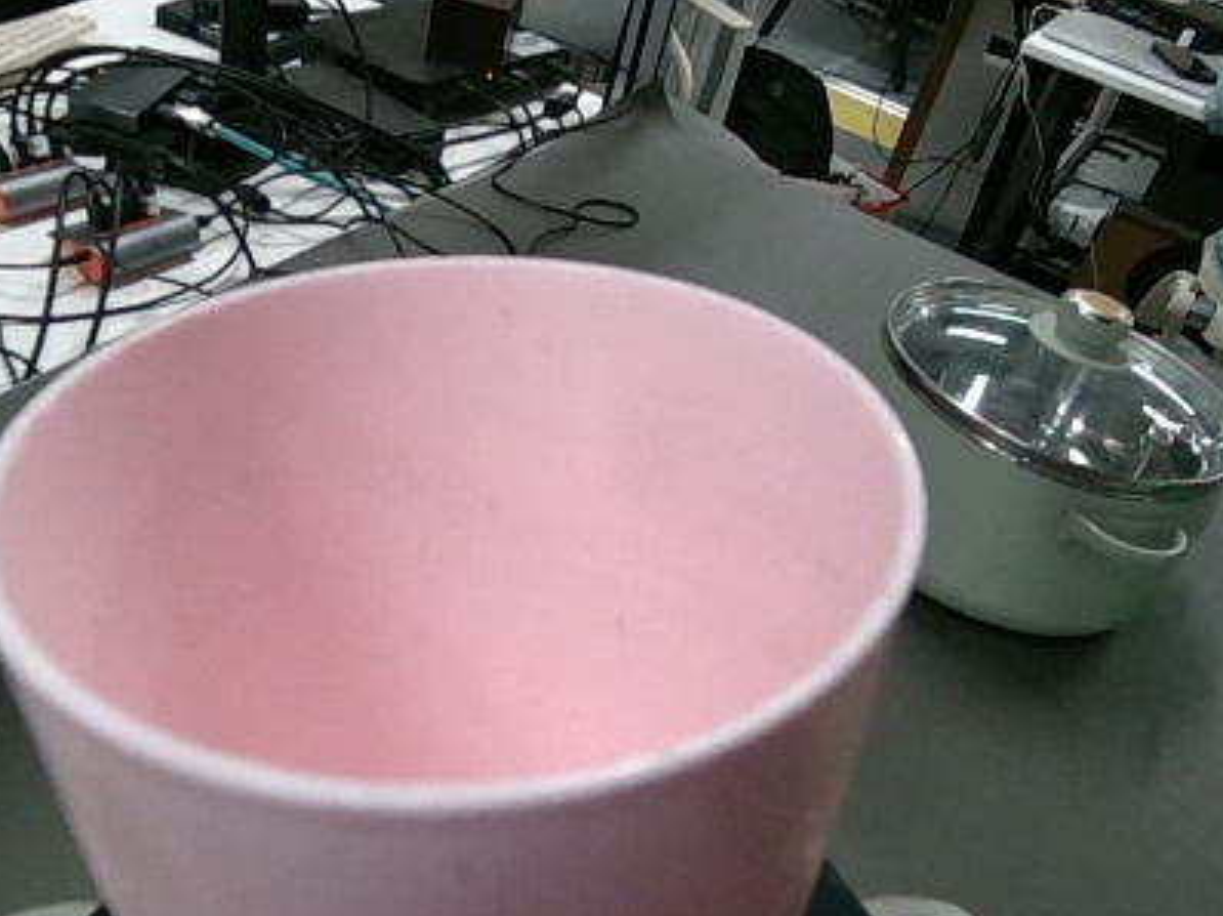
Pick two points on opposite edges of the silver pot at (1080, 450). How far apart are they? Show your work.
Real size ≈ 21.1 cm
Opposite edges: (1054, 303), (1098, 629)
Size in pixels = √((1098 - 1054)² + (629 - 303)²) = 329 px
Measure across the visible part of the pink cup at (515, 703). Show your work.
Real size ≈ 5.9 cm
Opposite edges: (23, 703), (868, 703)
Size in pixels = 868 - 23 = 845 px
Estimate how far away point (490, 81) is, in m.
1.250
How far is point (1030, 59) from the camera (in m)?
2.288
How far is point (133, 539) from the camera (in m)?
0.112
